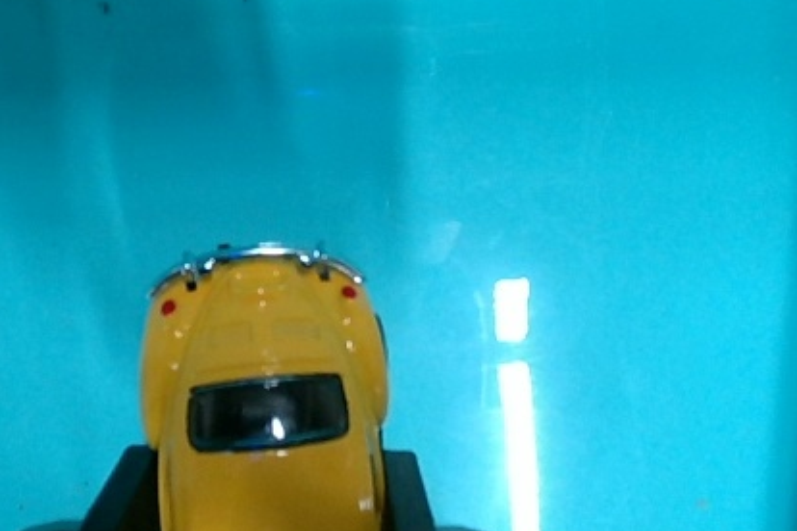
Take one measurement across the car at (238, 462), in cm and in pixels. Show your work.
Real size ≈ 3.8 cm
Edge pixels: (157, 464), (383, 460)
Size in the image = √((383 − 157)² + (464 − 460)²) = 226 px
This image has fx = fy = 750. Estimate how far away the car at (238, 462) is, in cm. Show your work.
Depth = focal length × real size ÷ size in the image = 750 × 3.8 ÷ 226 = 12.6 cm
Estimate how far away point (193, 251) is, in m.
0.188
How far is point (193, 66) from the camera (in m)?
0.178
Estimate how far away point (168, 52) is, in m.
0.177
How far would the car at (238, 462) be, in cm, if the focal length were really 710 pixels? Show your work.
Depth = focal length × real size ÷ size in the image = 710 × 3.8 ÷ 226 = 11.9 cm
